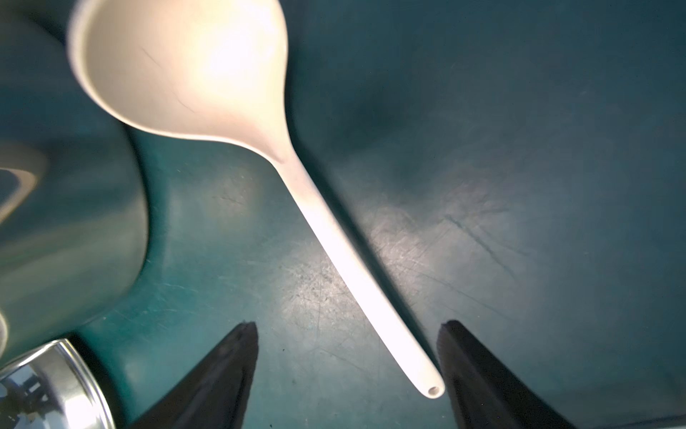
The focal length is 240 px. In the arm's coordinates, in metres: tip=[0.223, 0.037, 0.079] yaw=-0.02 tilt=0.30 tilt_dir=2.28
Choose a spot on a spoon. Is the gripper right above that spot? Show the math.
Spoon: pixel (179, 66)
Going straight down, the gripper lands at: (364, 263)
Offset right in the image ~ -0.090 m
Offset up in the image ~ 0.105 m
Image right, in the arm's axes = (cos(yaw), sin(yaw)) = (cos(-0.02), sin(-0.02)) = (1.000, -0.020)
Image up, in the arm's axes = (-sin(yaw), cos(yaw)) = (0.020, 1.000)
Move = offset right * image right + offset up * image up = -0.090 * (1.000, -0.020) + 0.105 * (0.020, 1.000) = (-0.088, 0.107) m
Goal = tip + move = (0.223, 0.037) + (-0.088, 0.107) = (0.135, 0.144) m
Distance to move = sqrt((-0.088)**2 + 0.107**2) = 0.139 m
Lined up (within 0.02 m)? 0.139 >= 0.02, so no
